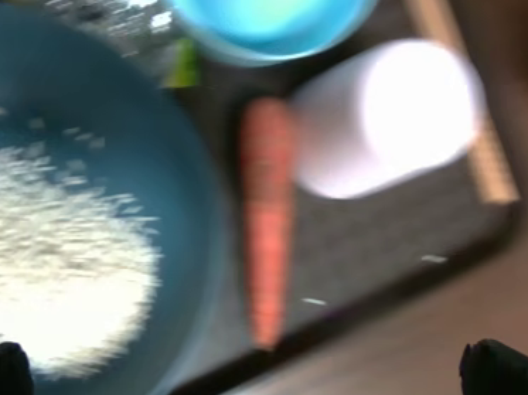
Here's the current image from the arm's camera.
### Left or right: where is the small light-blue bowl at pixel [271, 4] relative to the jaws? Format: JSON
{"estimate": "right"}

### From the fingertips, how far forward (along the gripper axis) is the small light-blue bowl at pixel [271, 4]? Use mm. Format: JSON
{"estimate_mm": 181}

